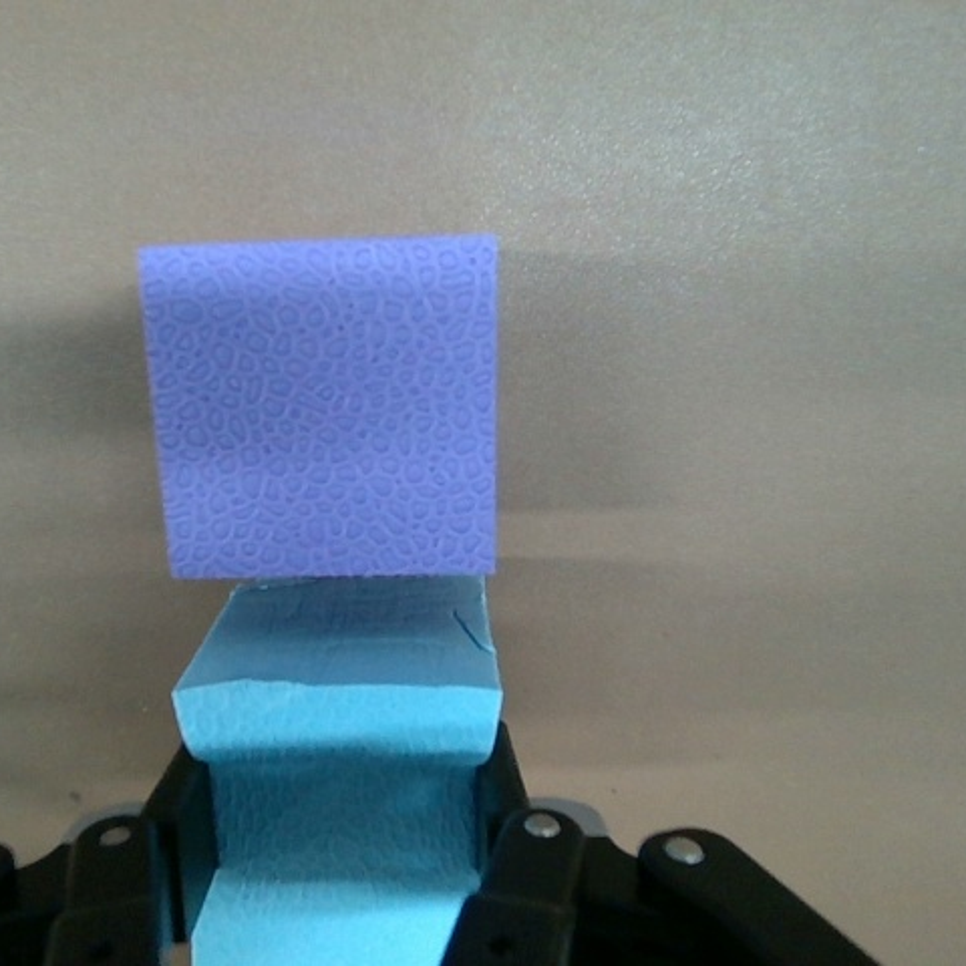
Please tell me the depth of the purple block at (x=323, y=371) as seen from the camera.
127 mm
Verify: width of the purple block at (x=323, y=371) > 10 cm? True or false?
false
